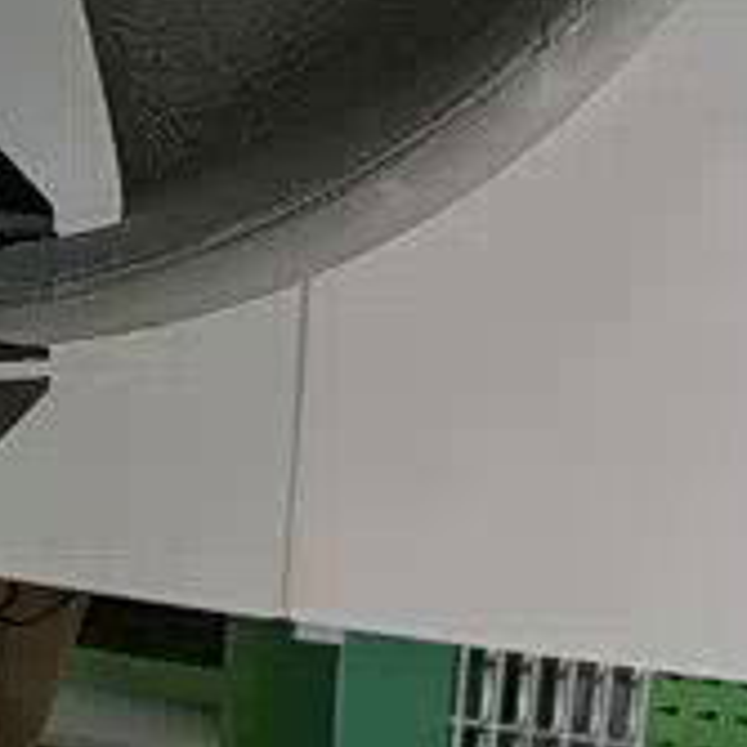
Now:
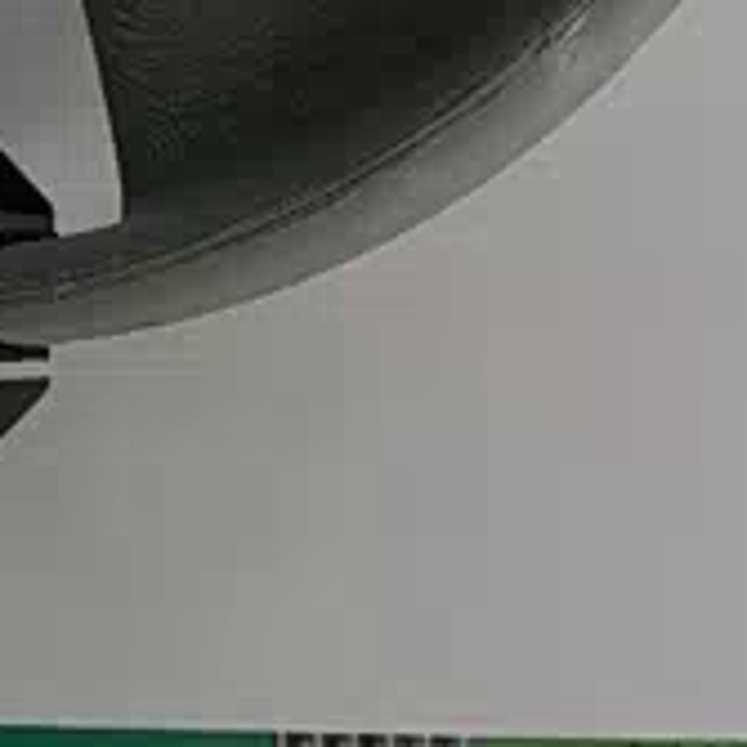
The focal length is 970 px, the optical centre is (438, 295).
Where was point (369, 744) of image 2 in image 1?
[550, 675]
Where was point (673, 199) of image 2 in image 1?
out of view
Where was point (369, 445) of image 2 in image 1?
out of view
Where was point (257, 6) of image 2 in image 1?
moved
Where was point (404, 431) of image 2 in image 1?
out of view
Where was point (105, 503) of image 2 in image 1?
[565, 424]
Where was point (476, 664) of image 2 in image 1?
out of view
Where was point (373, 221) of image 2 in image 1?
moved
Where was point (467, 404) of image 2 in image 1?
out of view
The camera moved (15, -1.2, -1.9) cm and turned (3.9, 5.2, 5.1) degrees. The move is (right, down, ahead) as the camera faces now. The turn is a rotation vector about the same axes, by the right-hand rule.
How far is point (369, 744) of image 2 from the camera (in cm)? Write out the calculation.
In image 1: (550, 675)
Lens distortion: small
With the camera's turn undone = (550, 675) rotated by (-3.9, -5.2, -5.1) degrees = (500, 742)
Parallax in x = 500 − 369 = 131 px
Pixels from centre = 500 − 438 = 62 px
Depth = (focal length × move right − pixels from centre × move ahead) ÷ parallax = (970 × 15 − 62 × (-1.9)) ÷ 131 = (14550 − (-117.8)) ÷ 131 = 14667.8 ÷ 131 = 112.0 cm
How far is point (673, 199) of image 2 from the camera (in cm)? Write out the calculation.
In image 1: out of view, so can't triangulate
Depth by eye ≈ 36.7 cm
